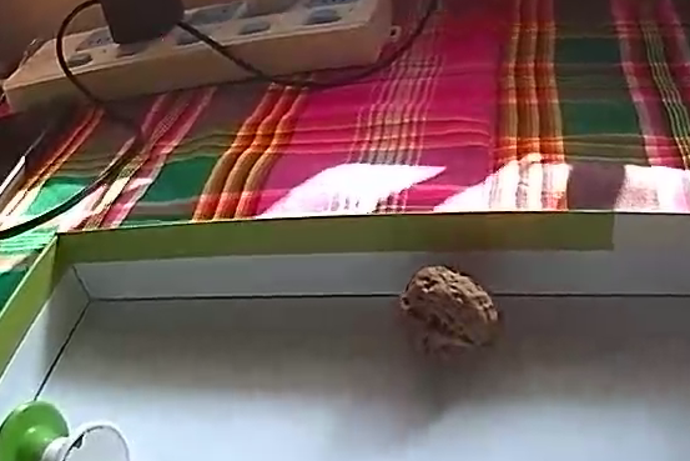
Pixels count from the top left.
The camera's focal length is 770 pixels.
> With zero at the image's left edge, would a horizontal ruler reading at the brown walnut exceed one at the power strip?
yes
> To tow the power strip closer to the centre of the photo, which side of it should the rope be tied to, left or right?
right
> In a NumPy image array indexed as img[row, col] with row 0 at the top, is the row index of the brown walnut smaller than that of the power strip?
no
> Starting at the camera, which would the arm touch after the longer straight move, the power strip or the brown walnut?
the power strip
